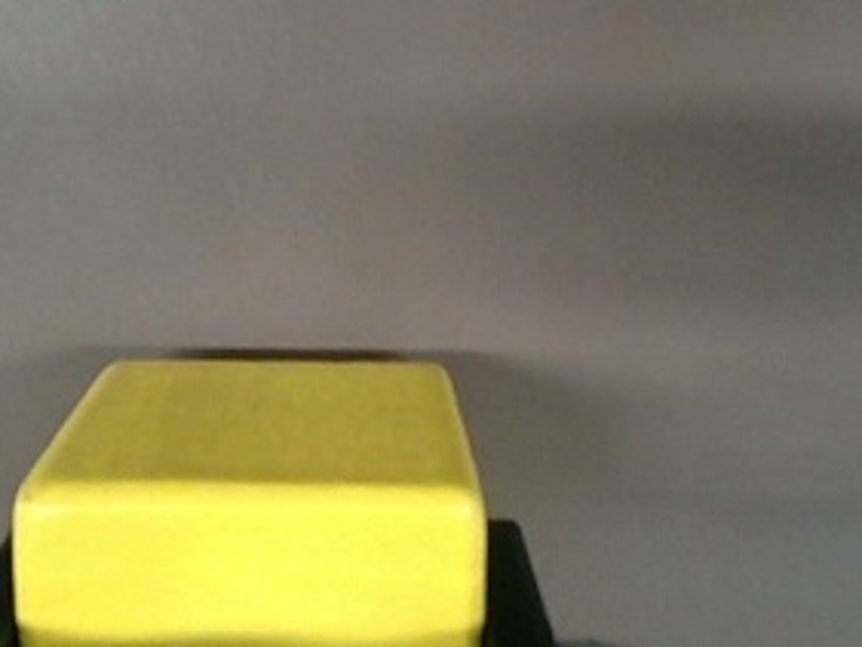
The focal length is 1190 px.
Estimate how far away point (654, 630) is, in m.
0.183
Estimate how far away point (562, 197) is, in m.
0.175
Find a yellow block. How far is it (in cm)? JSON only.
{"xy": [246, 535], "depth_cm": 12.4}
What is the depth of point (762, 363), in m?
0.178
